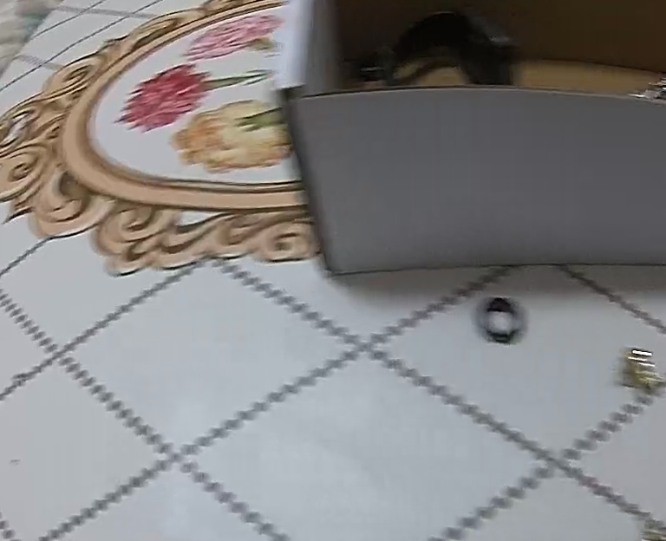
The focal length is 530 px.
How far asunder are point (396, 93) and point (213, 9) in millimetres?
232

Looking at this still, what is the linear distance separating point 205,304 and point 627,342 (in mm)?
134

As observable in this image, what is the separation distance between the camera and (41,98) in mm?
271

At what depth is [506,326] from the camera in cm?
15.1

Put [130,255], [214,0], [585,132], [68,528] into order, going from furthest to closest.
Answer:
[214,0], [130,255], [68,528], [585,132]

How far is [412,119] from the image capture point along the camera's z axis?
0.114 m

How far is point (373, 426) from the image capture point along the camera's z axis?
0.140 metres

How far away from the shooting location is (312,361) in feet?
0.503

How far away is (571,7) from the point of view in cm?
19.6

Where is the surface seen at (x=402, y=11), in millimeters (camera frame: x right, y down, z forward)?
(26, -112, 206)

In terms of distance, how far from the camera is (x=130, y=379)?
15.9 centimetres

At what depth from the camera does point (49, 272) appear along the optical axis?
0.191m

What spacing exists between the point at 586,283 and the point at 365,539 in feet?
0.341

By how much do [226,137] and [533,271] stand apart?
0.432 ft

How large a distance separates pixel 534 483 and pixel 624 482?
1.06 inches

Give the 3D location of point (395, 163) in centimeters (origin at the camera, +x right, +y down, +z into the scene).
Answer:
(1.4, -2.6, 12.7)

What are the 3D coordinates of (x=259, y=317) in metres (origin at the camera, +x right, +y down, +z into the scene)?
(-0.023, 0.014, 0.164)

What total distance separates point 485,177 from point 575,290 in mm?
54

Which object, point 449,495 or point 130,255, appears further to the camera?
point 130,255

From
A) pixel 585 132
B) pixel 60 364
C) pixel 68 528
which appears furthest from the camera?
pixel 60 364

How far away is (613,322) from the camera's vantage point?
0.485 ft

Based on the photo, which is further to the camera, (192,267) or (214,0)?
(214,0)

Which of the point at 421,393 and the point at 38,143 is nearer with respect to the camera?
the point at 421,393
